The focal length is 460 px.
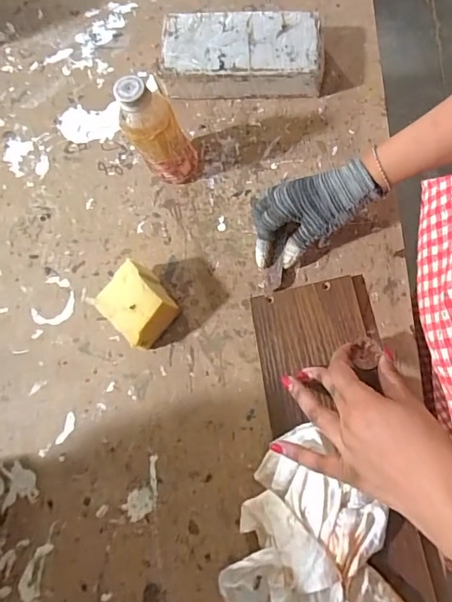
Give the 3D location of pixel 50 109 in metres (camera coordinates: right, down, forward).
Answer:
(-0.240, -0.271, 0.634)

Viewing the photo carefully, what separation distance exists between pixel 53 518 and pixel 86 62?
0.546 metres

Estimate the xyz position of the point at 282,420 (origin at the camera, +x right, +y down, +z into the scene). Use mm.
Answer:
(63, 109, 504)

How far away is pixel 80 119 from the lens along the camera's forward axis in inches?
24.39

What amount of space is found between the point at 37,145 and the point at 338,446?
0.519m

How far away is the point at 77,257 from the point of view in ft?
1.939

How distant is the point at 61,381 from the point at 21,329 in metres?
0.079

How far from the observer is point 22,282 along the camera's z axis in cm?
60.0

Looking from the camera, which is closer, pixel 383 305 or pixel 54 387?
pixel 383 305

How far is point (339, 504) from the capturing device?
1.464 feet

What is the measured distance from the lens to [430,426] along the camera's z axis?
0.366 meters

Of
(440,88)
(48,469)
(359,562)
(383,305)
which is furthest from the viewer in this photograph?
(440,88)

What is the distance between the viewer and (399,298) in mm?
500

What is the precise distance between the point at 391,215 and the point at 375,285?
0.090 m

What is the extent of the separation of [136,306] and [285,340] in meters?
0.157

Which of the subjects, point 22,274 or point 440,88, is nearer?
point 22,274

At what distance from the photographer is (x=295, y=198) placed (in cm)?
46.7

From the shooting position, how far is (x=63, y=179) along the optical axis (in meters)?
0.611

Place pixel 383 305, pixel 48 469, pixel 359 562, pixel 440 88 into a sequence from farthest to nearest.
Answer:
1. pixel 440 88
2. pixel 48 469
3. pixel 383 305
4. pixel 359 562

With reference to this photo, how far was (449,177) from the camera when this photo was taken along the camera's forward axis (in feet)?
0.785

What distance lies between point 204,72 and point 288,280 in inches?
10.87

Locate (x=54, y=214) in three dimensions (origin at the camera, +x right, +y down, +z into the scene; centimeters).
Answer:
(-20.8, -11.9, 60.6)

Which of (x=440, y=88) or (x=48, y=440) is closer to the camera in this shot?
(x=48, y=440)
